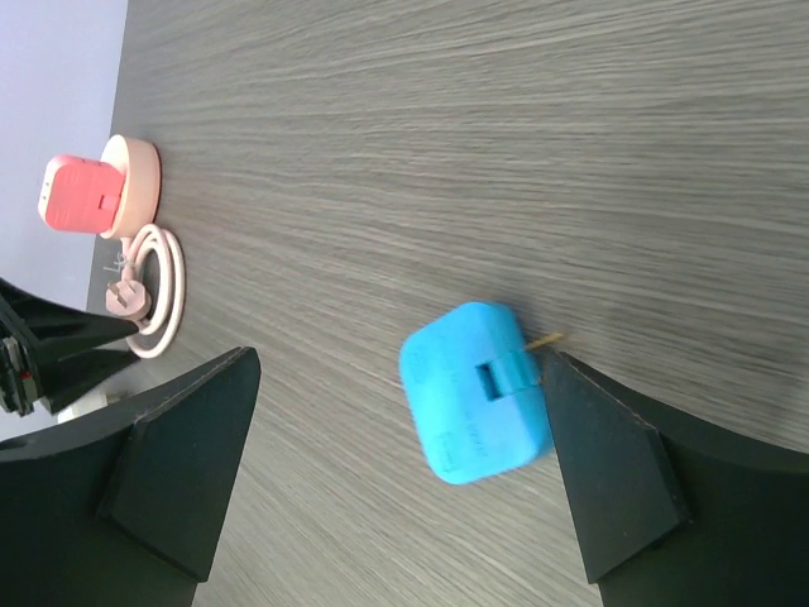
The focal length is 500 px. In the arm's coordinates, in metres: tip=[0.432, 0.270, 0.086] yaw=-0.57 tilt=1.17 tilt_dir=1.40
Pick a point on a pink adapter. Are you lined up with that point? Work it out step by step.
Pink adapter: pixel (105, 196)
Going straight down, the gripper lands at: (492, 365)
Gap right in the picture ≈ -0.373 m
Gap up in the picture ≈ 0.147 m
Picture right, in the arm's axes = (cos(yaw), sin(yaw)) = (cos(-0.57), sin(-0.57)) = (0.842, -0.540)
Picture up, in the arm's axes = (-sin(yaw), cos(yaw)) = (0.540, 0.842)
Move = gap right × picture right + gap up × picture up = -0.373 × (0.842, -0.540) + 0.147 × (0.540, 0.842) = (-0.235, 0.325) m
Goal = tip + move = (0.432, 0.270) + (-0.235, 0.325) = (0.197, 0.595) m
Distance to move = √((-0.235)² + 0.325²) = 0.401 m
Lined up (within 0.02 m)? 0.401 ≥ 0.02, so no
